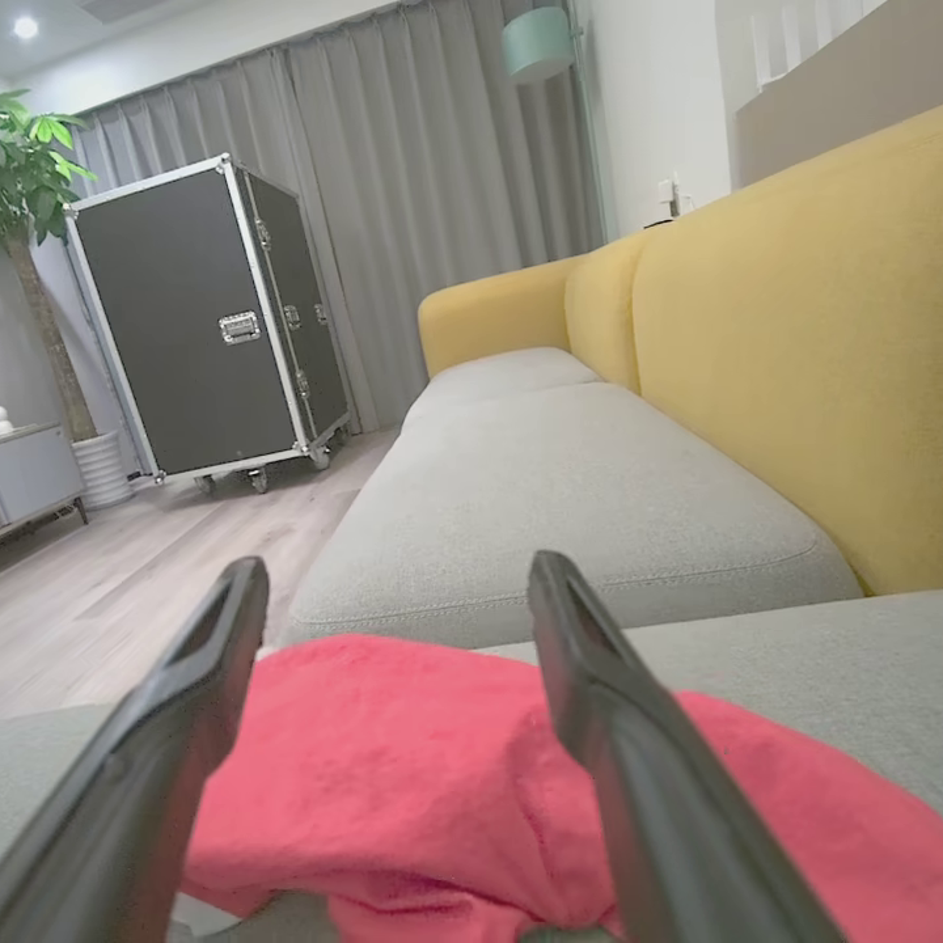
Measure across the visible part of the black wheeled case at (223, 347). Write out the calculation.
True size ≈ 117.6 cm
Edges: (167, 174), (262, 466)
Size in the image = √((262 − 167)² + (466 − 174)²) = 307 px
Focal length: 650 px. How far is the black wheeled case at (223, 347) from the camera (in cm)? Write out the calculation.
Depth = focal length × true size ÷ size in the image = 650 × 117.6 ÷ 307 = 249.0 cm
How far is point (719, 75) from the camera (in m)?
1.487
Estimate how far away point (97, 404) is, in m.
3.690
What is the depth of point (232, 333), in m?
2.600
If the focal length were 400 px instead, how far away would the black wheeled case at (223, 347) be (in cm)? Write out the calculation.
Depth = focal length × true size ÷ size in the image = 400 × 117.6 ÷ 307 = 153.2 cm
